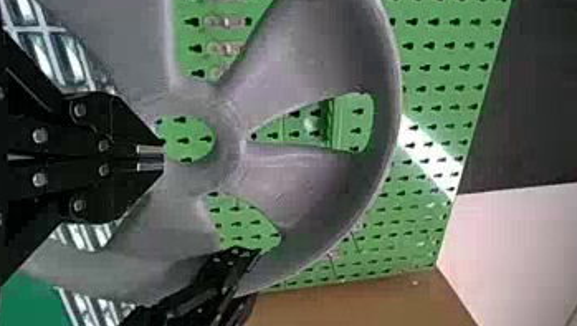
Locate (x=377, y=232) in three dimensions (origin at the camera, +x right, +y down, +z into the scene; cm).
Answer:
(25.9, 20.1, 102.4)

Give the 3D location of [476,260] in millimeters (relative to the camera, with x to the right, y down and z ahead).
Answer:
(702, 363, 1297)

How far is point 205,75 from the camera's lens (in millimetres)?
733

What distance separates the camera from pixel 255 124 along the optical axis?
0.228m

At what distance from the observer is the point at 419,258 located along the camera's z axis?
1.112 metres

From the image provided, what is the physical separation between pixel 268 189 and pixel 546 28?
0.946 metres

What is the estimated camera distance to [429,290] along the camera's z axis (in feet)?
3.650

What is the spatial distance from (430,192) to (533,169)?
0.400 metres

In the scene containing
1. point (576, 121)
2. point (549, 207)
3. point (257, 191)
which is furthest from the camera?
point (549, 207)

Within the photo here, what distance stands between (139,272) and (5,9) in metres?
0.458

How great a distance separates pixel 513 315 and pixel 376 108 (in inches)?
67.67

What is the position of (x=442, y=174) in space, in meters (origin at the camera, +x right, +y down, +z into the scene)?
(0.419, 0.031, 0.952)

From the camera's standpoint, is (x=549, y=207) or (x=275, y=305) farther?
(x=549, y=207)

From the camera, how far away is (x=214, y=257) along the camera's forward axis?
0.953 feet

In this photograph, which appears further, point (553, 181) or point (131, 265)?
point (553, 181)

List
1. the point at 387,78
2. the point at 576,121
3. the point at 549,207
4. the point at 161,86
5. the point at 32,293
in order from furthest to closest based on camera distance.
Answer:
1. the point at 549,207
2. the point at 576,121
3. the point at 32,293
4. the point at 387,78
5. the point at 161,86

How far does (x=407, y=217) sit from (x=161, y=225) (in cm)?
86.5

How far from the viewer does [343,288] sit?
111.6 cm

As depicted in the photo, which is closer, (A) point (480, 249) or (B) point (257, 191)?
(B) point (257, 191)

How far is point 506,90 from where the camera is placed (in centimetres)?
92.7

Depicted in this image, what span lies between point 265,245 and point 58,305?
475mm

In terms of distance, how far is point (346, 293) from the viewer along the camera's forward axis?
43.60 inches

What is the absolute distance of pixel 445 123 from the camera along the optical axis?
2.848 feet
